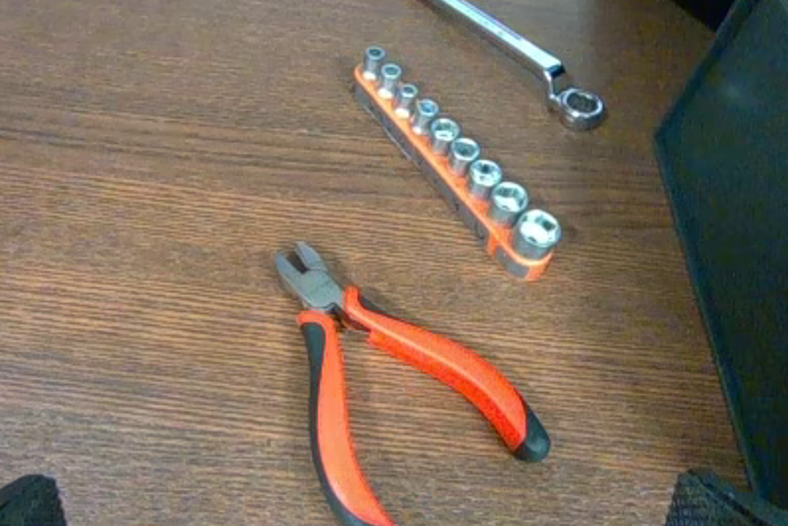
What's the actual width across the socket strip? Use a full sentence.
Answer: The width of the socket strip is 2.2 centimetres.
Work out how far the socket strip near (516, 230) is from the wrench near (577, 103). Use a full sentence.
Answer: A straight line from the socket strip near (516, 230) to the wrench near (577, 103) would be 9.5 centimetres long.
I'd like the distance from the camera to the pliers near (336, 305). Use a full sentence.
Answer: The distance between the lens and the pliers near (336, 305) is 21.5 centimetres.
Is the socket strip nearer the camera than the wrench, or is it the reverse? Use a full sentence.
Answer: In the depth comparison of the socket strip and the wrench, the closer one is the socket strip.
